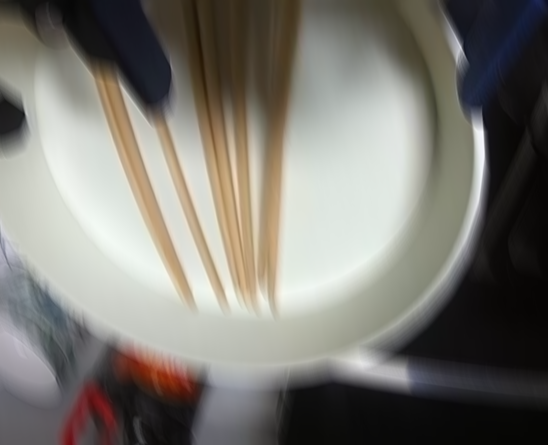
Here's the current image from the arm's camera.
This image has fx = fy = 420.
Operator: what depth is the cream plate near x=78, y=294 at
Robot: 275 mm
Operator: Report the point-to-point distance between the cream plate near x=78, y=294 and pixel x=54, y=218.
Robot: 59 mm
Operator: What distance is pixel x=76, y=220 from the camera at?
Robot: 293 mm
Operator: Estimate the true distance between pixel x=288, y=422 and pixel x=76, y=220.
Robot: 233 mm
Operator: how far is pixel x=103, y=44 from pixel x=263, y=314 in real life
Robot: 243 mm
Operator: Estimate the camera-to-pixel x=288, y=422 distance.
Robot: 314 mm
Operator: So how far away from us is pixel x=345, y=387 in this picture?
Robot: 344 mm
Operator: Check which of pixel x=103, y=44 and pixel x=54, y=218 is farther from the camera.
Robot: Pixel x=54, y=218
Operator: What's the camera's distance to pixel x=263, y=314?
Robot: 297 mm
